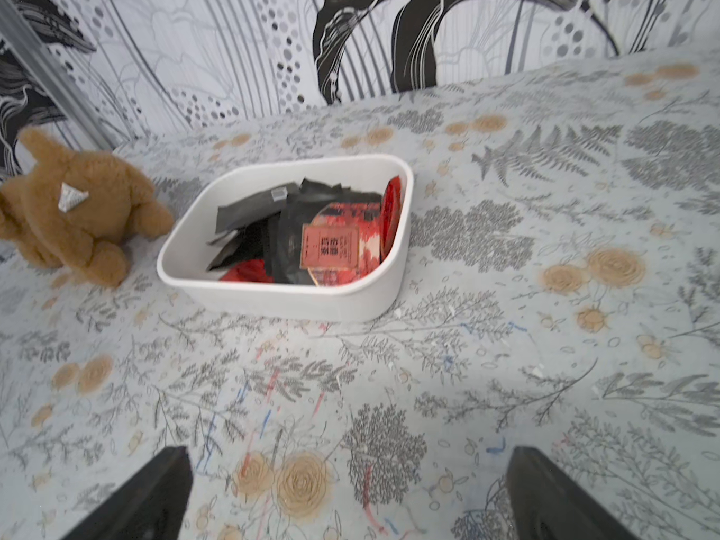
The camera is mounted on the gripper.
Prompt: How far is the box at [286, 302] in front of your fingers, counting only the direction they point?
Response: Approx. 19.4 cm

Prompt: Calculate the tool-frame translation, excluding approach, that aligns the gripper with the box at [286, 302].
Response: Left: 5.5 cm, down: 7.4 cm

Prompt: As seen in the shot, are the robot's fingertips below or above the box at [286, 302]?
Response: Below

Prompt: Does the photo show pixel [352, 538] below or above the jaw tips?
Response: Below

